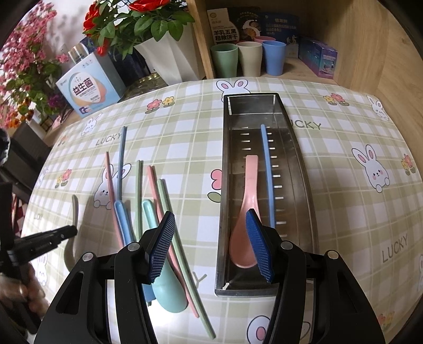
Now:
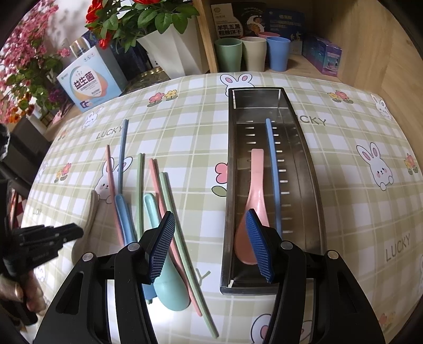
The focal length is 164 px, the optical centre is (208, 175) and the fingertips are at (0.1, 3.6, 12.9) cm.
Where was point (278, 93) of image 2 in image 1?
[273, 98]
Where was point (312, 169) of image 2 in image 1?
[305, 174]
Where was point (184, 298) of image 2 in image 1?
[182, 300]
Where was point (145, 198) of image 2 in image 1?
[143, 204]
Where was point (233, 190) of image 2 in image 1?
[227, 196]
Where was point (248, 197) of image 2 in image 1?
[243, 202]
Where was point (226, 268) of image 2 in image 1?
[221, 271]
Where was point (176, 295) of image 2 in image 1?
[174, 298]
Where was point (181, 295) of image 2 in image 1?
[178, 298]
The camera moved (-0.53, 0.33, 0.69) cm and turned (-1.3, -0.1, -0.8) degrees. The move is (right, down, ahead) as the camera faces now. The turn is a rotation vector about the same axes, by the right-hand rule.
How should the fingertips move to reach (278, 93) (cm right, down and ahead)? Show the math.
Same point in image 1: (273, 98)
Lens distortion: too large to triangulate
Depth by eye ≈ 23.8 cm
Right of the camera ≈ 12.1 cm
Down from the camera ≈ -14.3 cm
Offset = (right, down, depth) − fingertips = (12.1, -14.3, 23.8) − (0.1, 3.6, 12.9) = (12.0, -17.9, 10.9) cm
Between the fingers? no
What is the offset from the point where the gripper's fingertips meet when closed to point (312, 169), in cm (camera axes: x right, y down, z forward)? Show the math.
Same point in image 1: (305, 174)
Lens distortion: too large to triangulate
Depth by eye ≈ 15.0 cm
Right of the camera ≈ 11.1 cm
Down from the camera ≈ -0.7 cm
Offset = (right, down, depth) − fingertips = (11.1, -0.7, 15.0) − (0.1, 3.6, 12.9) = (11.0, -4.3, 2.1) cm
Between the fingers? no
